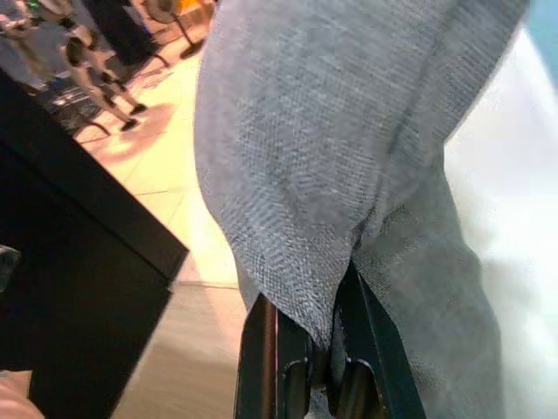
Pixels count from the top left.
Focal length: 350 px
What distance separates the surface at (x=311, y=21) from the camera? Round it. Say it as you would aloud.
Seven centimetres.
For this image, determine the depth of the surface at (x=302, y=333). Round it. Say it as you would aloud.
Seven centimetres.
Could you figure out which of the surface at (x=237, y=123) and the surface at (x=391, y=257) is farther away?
The surface at (x=391, y=257).
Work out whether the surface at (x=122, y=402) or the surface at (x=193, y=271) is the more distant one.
The surface at (x=193, y=271).
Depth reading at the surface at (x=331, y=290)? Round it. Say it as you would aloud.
Seven centimetres.
